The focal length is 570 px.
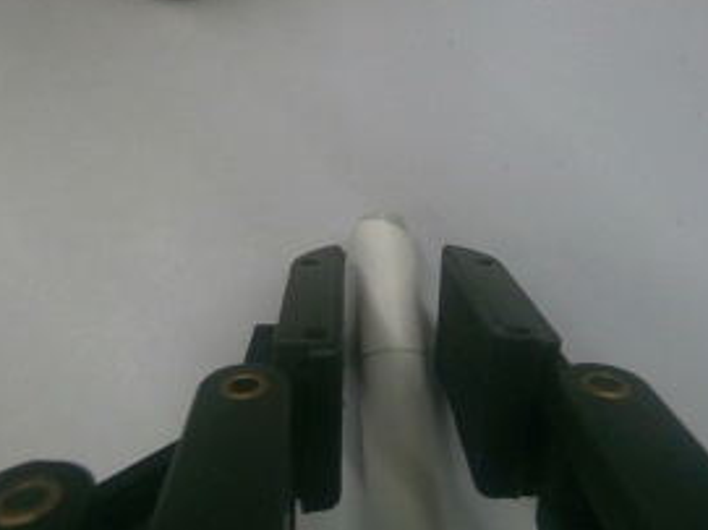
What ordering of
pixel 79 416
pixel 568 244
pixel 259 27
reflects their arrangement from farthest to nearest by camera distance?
pixel 259 27, pixel 568 244, pixel 79 416

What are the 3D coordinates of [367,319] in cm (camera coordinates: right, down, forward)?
(0.2, 0.9, 9.2)

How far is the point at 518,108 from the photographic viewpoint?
0.446ft

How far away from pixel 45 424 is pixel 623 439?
0.307 ft

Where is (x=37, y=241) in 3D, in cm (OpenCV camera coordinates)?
(-6.6, -0.5, 11.5)

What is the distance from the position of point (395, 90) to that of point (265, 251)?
0.171 feet

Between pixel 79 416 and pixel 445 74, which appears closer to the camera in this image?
pixel 79 416

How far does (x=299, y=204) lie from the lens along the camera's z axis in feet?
0.400

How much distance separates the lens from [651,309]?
0.116 metres

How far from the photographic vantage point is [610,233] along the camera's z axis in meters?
0.123

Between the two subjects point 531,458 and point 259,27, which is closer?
point 531,458

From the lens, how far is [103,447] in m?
0.099

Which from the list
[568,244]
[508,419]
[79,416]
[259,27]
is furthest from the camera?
[259,27]

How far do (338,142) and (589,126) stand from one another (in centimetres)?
5.9

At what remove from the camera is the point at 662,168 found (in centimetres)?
13.1

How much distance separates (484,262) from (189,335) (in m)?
0.057

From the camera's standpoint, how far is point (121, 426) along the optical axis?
10.1cm

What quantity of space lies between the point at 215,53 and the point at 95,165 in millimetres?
41

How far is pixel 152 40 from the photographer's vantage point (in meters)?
0.139

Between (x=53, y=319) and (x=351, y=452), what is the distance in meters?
0.064

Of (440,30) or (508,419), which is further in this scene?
(440,30)

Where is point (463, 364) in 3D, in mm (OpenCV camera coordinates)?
(15, 14, 81)

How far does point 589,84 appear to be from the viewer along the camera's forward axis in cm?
14.0
